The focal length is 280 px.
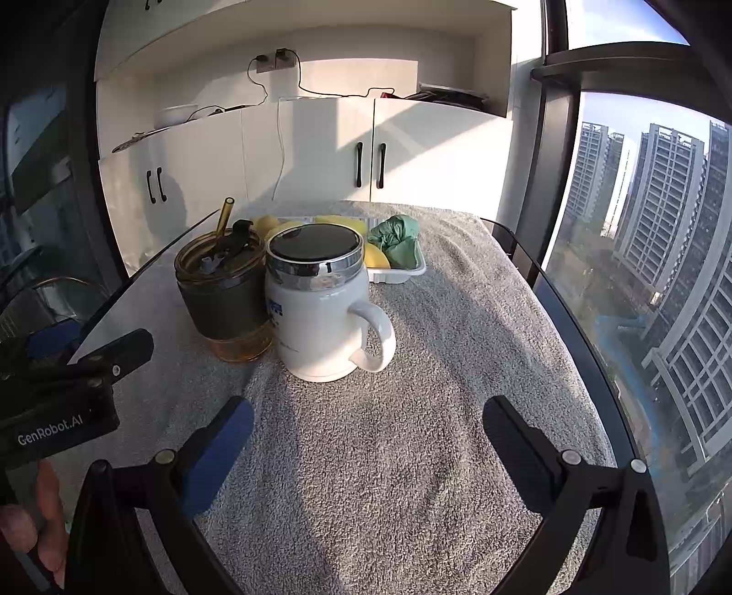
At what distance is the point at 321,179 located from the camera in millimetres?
718

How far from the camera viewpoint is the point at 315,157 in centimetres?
67.7

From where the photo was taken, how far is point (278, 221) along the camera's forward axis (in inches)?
16.10

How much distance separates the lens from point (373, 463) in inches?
7.50

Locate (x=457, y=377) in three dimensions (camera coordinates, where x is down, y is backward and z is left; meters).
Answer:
(0.057, -0.256, -0.087)

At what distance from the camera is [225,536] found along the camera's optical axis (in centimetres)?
13.2

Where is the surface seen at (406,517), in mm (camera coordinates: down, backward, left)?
(138, -157, -27)

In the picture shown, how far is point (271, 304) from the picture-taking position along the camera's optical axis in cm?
20.5

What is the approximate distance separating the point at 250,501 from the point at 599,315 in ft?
3.00

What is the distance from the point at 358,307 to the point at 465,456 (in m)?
0.14

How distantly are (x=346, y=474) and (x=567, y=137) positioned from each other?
0.86m

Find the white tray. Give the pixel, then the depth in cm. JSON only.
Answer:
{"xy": [403, 273], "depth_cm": 34.1}

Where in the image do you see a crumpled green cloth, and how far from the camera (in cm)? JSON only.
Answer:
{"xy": [396, 240], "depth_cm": 39.4}

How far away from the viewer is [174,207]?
76.8cm

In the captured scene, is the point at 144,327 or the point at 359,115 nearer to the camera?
the point at 144,327

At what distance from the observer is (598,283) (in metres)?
0.61

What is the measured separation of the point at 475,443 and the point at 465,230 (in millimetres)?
473

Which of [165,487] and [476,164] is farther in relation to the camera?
[476,164]

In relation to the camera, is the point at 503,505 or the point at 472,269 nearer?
the point at 503,505
